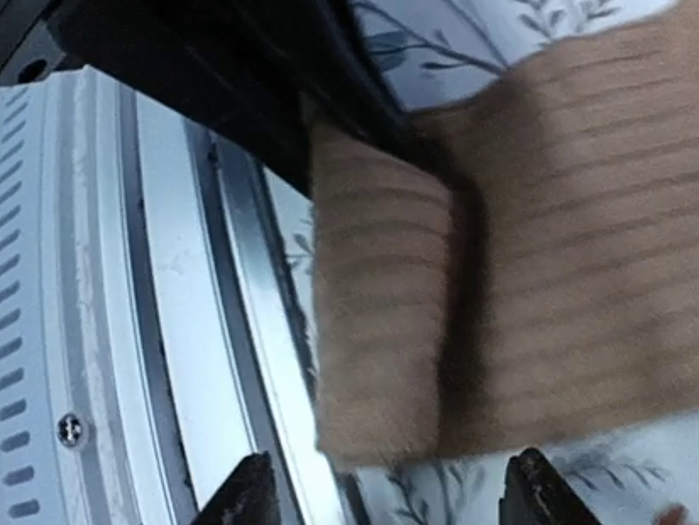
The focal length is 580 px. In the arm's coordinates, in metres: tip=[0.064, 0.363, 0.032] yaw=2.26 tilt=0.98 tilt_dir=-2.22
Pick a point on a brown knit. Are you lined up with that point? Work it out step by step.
Brown knit: at (698, 173)
Spot straight below the gripper: (424, 476)
Offset right in the picture ~ 0.067 m
Offset up in the picture ~ 0.055 m
Picture right, in the arm's axes = (cos(yaw), sin(yaw)) = (cos(2.26), sin(2.26)) = (-0.636, 0.772)
Picture up, in the arm's axes = (-sin(yaw), cos(yaw)) = (-0.772, -0.636)
Move = offset right * picture right + offset up * picture up = 0.067 * (-0.636, 0.772) + 0.055 * (-0.772, -0.636) = (-0.085, 0.017) m
Goal = tip + move = (0.064, 0.363) + (-0.085, 0.017) = (-0.021, 0.380) m
Distance to move = sqrt((-0.085)**2 + 0.017**2) = 0.087 m
Lined up (within 0.02 m)? 0.087 >= 0.02, so no
